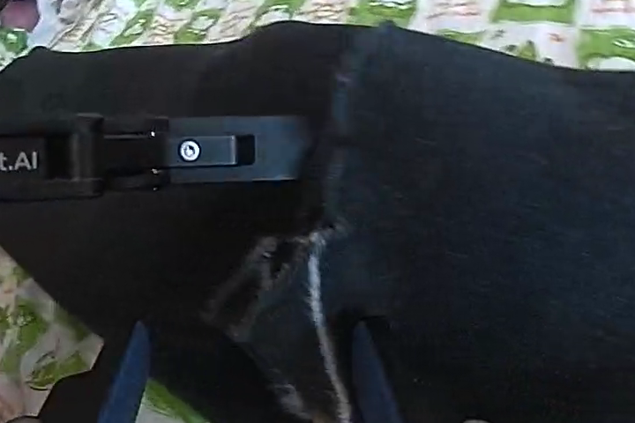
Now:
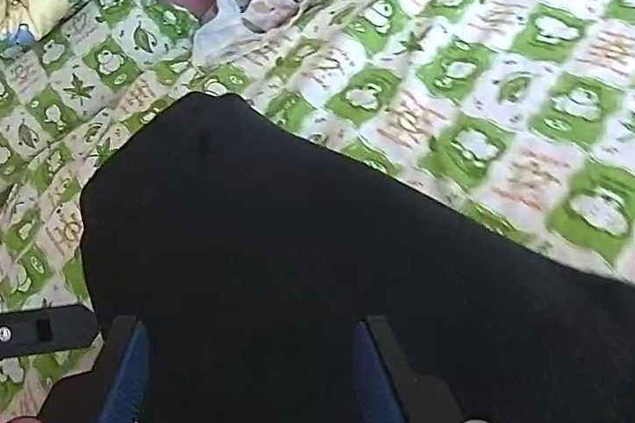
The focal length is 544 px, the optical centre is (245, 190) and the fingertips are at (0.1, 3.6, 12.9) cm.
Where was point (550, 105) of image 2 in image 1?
out of view
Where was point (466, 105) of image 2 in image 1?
[198, 6]
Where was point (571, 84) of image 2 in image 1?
out of view
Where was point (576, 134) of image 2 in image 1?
out of view
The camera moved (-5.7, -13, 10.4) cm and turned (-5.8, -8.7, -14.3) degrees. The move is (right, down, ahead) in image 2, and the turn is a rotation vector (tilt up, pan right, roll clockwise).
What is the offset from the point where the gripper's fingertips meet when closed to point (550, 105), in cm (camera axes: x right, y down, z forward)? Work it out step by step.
Same point in image 1: out of view, so can't triangulate
Depth ≈ 24.0 cm
Right of the camera ≈ 15.4 cm
Down from the camera ≈ -4.3 cm
Offset = (right, down, depth) - fingertips = (15.4, -4.3, 24.0) - (0.1, 3.6, 12.9) = (15.3, -7.9, 11.1) cm
Between the fingers? no
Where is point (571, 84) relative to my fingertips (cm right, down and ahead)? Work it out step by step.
Same point in image 1: out of view, so can't triangulate
Depth ≈ 23.9 cm
Right of the camera ≈ 16.7 cm
Down from the camera ≈ -5.5 cm
Offset = (right, down, depth) - fingertips = (16.7, -5.5, 23.9) - (0.1, 3.6, 12.9) = (16.6, -9.1, 11.0) cm
Between the fingers? no
